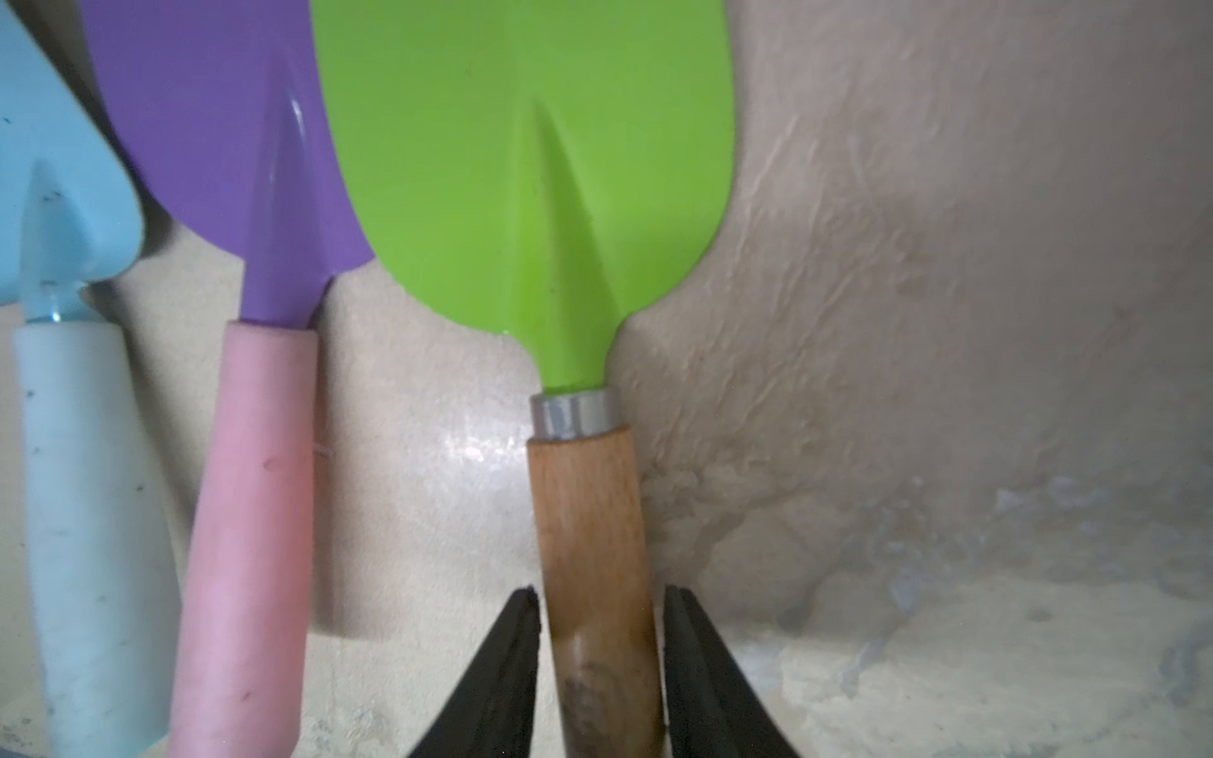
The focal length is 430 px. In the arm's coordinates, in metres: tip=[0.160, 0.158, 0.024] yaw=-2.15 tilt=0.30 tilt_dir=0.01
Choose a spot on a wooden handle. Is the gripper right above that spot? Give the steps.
Wooden handle: pixel (592, 544)
Spot straight below the gripper: (601, 618)
Error right in the image ≈ 0.000 m
Error up in the image ≈ 0.024 m
Image right, in the arm's axes = (cos(yaw), sin(yaw)) = (cos(-2.15), sin(-2.15)) = (-0.547, -0.837)
Image up, in the arm's axes = (-sin(yaw), cos(yaw)) = (0.837, -0.547)
Move = error right × image right + error up × image up = 0.000 × (-0.547, -0.837) + 0.024 × (0.837, -0.547) = (0.020, -0.013) m
Target = tip + move = (0.160, 0.158) + (0.020, -0.013) = (0.180, 0.145) m
Distance to move = √(0.020² + (-0.013)²) = 0.024 m
Lined up (within 0.02 m)? 0.024 ≥ 0.02, so no
